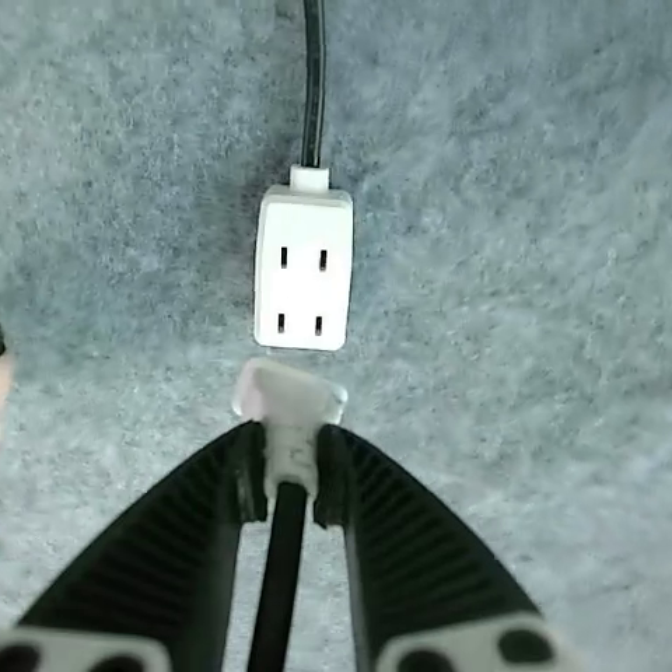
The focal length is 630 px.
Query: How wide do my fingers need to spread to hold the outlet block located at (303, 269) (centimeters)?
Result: 3.0 cm
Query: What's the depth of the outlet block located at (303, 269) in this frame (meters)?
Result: 0.198 m
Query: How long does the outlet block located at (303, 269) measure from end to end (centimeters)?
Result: 5.7 cm
